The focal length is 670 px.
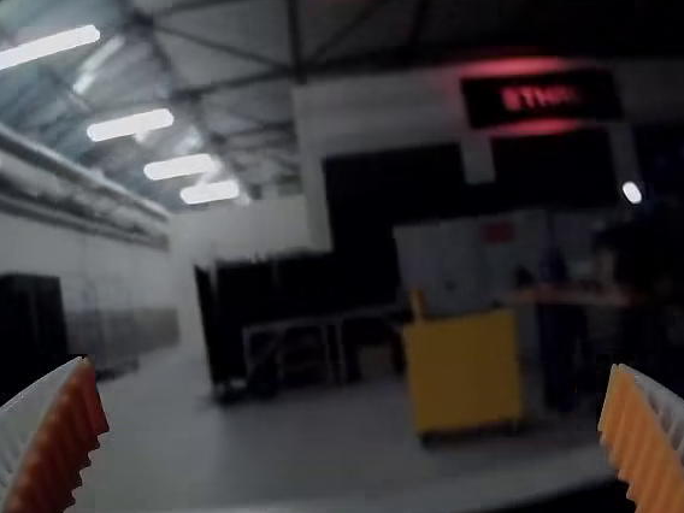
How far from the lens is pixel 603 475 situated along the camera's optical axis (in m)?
1.024

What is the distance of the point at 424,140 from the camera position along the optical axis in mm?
3323

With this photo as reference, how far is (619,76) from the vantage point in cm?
314.3

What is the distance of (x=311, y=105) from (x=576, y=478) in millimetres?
2762

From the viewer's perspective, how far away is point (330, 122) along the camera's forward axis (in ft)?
11.267

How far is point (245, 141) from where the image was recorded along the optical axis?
12.373ft

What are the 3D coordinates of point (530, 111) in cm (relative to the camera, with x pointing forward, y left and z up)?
(322.0, -96.0, 74.7)

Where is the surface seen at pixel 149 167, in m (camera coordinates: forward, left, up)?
(3.872, 1.170, 0.541)

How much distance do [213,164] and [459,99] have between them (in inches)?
57.74

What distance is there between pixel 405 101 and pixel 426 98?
115mm

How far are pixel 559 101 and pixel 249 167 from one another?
69.37 inches

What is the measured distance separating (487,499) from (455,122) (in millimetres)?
2532

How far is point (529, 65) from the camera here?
127.70 inches

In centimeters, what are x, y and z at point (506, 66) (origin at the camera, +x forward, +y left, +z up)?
(326.8, -85.5, 99.7)

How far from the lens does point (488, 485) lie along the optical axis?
1.116 m

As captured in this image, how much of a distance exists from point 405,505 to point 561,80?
8.879 feet

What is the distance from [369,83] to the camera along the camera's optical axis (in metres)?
3.415

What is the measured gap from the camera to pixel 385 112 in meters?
3.378
